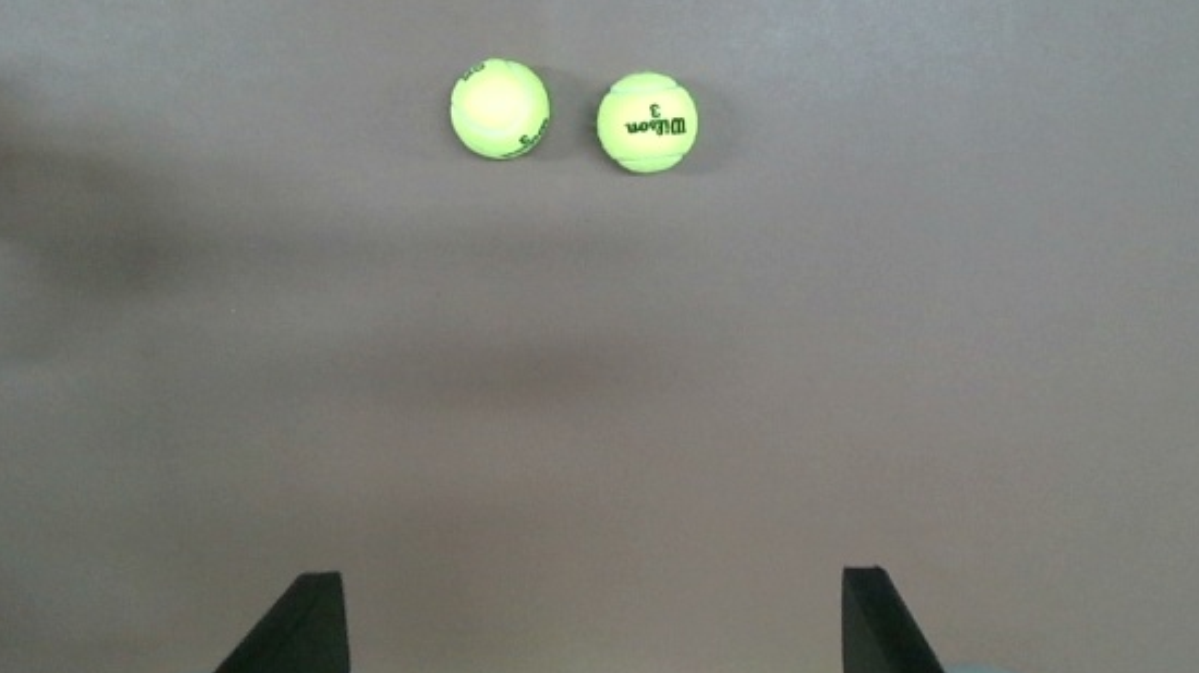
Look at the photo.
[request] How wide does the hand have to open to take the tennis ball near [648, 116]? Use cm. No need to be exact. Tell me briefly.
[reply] I'd say 7 centimeters.
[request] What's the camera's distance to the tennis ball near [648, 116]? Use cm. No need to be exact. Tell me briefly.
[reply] 55 centimeters from the camera.
